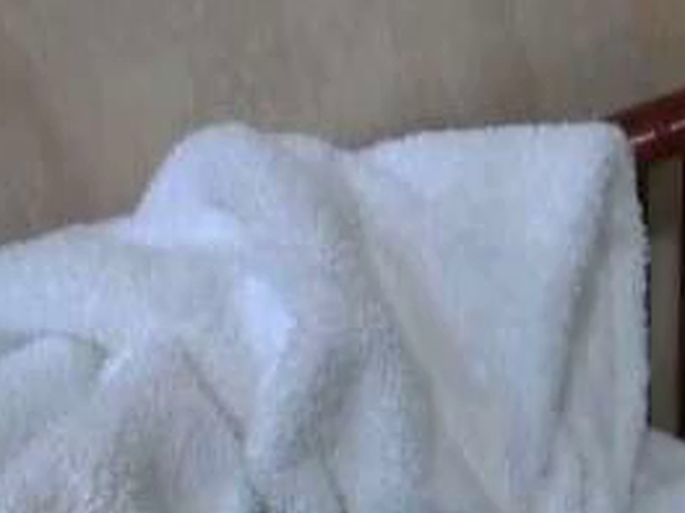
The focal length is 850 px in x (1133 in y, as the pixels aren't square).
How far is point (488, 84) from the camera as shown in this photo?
306 millimetres

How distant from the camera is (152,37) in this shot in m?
0.280

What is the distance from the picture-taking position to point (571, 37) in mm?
302

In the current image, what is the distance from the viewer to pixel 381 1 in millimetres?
285

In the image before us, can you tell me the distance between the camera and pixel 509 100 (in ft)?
1.018

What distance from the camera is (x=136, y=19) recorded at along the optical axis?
0.907 feet

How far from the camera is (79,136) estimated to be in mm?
293

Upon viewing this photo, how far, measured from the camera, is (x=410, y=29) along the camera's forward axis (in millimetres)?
291

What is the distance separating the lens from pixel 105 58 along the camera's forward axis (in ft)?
0.923
